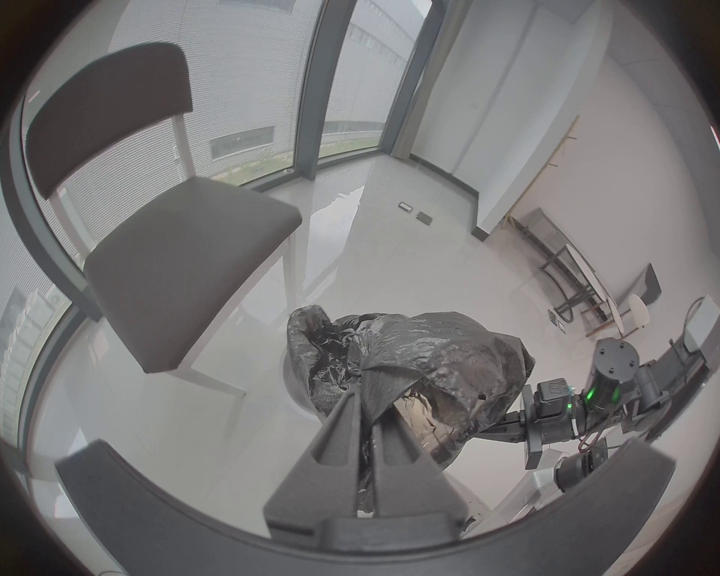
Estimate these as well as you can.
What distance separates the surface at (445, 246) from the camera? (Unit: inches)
49.6 inches
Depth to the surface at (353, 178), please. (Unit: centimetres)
148.6 centimetres
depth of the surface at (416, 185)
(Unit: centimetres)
176.6 centimetres
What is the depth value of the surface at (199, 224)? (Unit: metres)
0.275 metres
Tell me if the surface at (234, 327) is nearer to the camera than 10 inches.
no
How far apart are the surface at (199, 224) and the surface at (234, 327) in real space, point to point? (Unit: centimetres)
44.7 centimetres
